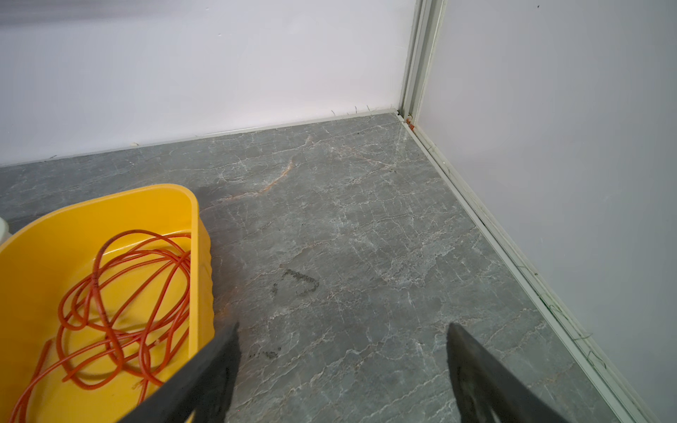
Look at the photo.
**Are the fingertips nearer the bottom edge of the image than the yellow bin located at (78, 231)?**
Yes.

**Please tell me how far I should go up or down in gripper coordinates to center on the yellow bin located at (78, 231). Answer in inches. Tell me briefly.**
You'd move 1.8 inches down.

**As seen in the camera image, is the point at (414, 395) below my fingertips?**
Yes.

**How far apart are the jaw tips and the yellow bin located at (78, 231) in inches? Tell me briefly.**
About 12.2 inches straight-line.

